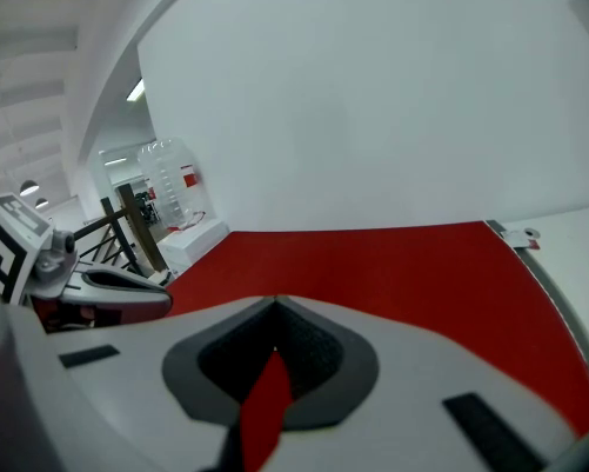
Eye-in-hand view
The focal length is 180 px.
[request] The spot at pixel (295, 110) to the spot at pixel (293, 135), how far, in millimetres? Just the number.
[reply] 94
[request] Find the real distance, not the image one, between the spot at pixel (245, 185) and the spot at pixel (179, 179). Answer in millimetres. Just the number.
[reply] 309
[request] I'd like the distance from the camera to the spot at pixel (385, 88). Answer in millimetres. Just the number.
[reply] 422
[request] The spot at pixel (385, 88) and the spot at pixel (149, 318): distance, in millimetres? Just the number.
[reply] 742
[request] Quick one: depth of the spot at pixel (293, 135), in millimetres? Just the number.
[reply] 586
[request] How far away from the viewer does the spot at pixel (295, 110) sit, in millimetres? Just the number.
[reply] 533
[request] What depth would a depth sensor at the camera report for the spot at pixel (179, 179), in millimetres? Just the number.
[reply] 671
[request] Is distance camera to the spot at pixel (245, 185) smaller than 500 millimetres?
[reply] no
